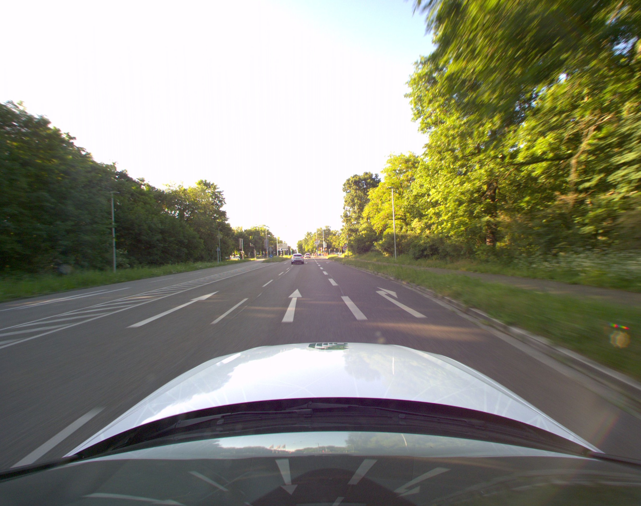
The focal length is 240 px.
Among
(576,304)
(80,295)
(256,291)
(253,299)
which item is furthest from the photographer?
(80,295)

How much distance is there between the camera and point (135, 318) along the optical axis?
19.9ft

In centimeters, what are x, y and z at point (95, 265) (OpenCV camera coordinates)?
(-2160, 133, 2253)

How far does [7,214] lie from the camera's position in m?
15.3

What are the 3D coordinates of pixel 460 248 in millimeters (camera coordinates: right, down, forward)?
(9384, -177, 16622)

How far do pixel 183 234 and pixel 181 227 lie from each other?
1423mm

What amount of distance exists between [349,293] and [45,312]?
31.5 ft

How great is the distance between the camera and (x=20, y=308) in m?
8.60

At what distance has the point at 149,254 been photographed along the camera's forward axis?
3295 cm

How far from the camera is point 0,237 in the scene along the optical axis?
15429 millimetres

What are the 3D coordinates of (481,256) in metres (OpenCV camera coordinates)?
(9.83, 0.33, 15.11)

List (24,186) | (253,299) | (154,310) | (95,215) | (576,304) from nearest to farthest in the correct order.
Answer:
(576,304)
(154,310)
(253,299)
(24,186)
(95,215)

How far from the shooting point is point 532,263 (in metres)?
10.6

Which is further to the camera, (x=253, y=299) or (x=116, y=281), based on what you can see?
(x=116, y=281)

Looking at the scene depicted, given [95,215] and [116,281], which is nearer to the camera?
[116,281]

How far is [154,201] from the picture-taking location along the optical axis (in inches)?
1618

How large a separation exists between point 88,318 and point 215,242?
156 ft

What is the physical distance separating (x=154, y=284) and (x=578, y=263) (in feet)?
68.6

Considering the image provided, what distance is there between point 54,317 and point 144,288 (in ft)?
22.6

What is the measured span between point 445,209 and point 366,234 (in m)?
37.5

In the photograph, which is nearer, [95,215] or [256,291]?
[256,291]

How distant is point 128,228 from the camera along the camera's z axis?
29775mm

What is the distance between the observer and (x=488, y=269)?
40.3ft
